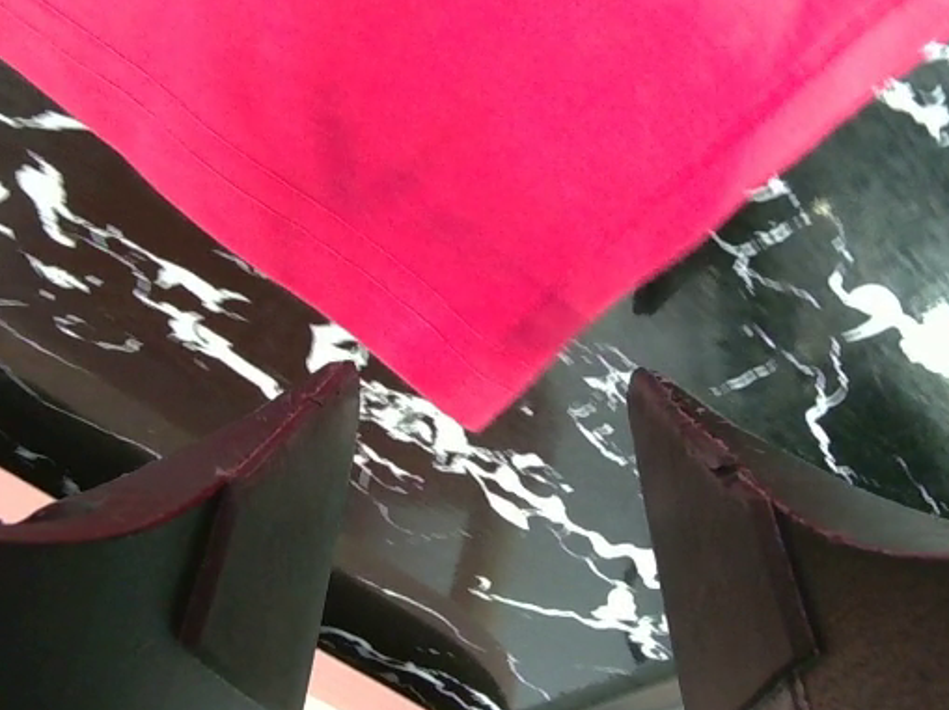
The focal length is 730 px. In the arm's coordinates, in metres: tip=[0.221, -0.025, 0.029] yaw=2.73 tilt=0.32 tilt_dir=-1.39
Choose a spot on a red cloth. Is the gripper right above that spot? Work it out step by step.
Red cloth: pixel (459, 79)
Where the gripper would land: (509, 328)
Offset right in the image ~ -0.010 m
Offset up in the image ~ 0.057 m
Image right, in the arm's axes = (cos(yaw), sin(yaw)) = (cos(2.73), sin(2.73)) = (-0.916, 0.400)
Image up, in the arm's axes = (-sin(yaw), cos(yaw)) = (-0.400, -0.916)
Move = offset right * image right + offset up * image up = -0.010 * (-0.916, 0.400) + 0.057 * (-0.400, -0.916) = (-0.014, -0.056) m
Goal = tip + move = (0.221, -0.025) + (-0.014, -0.056) = (0.207, -0.081) m
Length of the move = sqrt((-0.014)**2 + (-0.056)**2) = 0.058 m
Lined up (within 0.02 m)? 0.058 >= 0.02, so no
